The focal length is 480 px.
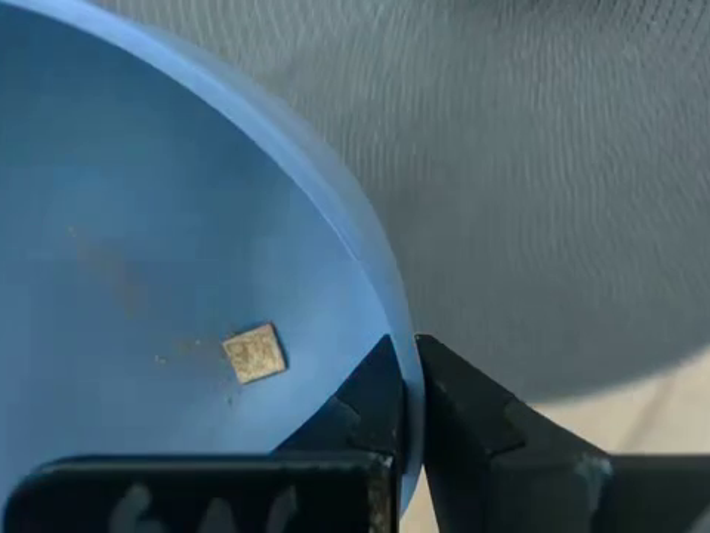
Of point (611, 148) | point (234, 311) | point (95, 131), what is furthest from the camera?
point (611, 148)

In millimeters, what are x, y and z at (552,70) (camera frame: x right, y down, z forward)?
(78, -78, 188)

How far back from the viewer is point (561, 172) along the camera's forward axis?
0.194 m

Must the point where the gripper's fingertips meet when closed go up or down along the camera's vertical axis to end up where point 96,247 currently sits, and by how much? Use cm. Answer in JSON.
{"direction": "up", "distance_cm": 2.6}

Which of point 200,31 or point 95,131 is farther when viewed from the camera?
point 200,31

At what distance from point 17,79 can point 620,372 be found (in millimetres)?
233

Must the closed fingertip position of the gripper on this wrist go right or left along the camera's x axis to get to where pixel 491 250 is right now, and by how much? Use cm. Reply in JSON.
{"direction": "right", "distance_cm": 4.5}

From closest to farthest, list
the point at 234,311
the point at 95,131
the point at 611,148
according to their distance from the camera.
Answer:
the point at 95,131, the point at 234,311, the point at 611,148

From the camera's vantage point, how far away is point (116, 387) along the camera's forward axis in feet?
0.484

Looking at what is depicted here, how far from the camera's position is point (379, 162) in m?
0.200

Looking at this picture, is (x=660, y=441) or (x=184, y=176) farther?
(x=660, y=441)

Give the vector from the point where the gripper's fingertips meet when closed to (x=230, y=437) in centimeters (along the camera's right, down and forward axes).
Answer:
(-5.0, 3.1, 3.6)

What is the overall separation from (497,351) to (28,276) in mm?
174

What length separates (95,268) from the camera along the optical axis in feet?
0.474

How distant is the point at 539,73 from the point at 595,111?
27 millimetres

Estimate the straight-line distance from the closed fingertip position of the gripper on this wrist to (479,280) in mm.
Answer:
104

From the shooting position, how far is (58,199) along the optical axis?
0.439ft

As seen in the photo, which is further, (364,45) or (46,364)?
(364,45)

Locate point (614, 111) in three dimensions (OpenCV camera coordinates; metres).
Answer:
(0.103, -0.061, 0.188)

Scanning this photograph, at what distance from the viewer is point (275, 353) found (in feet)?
0.480

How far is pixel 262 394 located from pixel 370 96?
124 mm

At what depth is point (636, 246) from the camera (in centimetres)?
19.5

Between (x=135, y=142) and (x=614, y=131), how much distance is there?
6.87 inches

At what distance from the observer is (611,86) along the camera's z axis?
186mm

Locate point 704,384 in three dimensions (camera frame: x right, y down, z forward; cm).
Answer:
(15.1, 5.1, 20.1)

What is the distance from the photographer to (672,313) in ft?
0.648

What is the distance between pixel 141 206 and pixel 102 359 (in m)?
0.050
